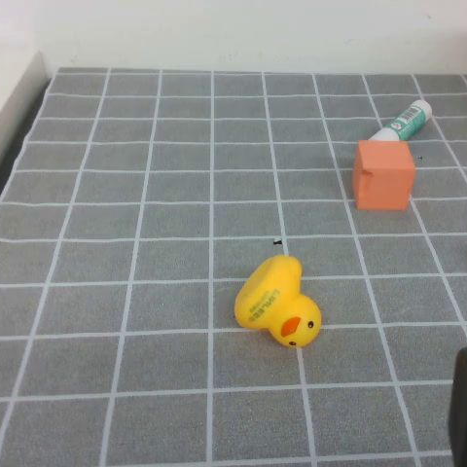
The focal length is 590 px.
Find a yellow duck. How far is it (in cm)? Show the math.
Position in the image: (269, 302)
Edge pixels: (246, 282), (320, 315)
Apparent size = √((320 - 246)² + (315 - 282)²) = 81 px
Real size ≈ 4.6 cm
Depth = focal length × real size / apparent size = 590 × 4.6 / 81 = 33.5 cm
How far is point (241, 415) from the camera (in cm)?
29.6
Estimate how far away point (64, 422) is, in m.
0.29
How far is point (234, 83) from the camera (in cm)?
57.7
